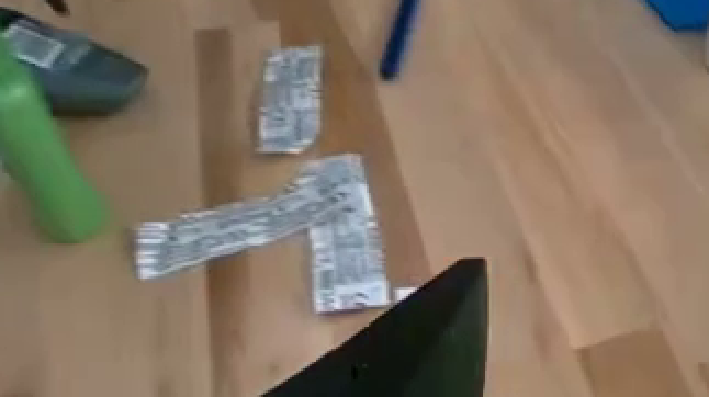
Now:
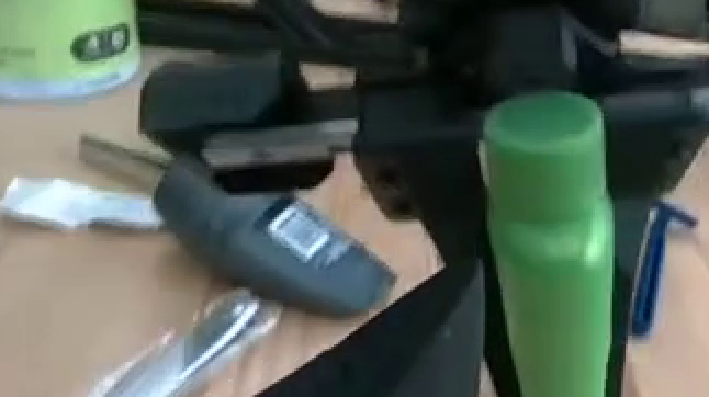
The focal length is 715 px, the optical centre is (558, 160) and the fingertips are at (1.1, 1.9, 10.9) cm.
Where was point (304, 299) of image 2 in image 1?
[58, 106]
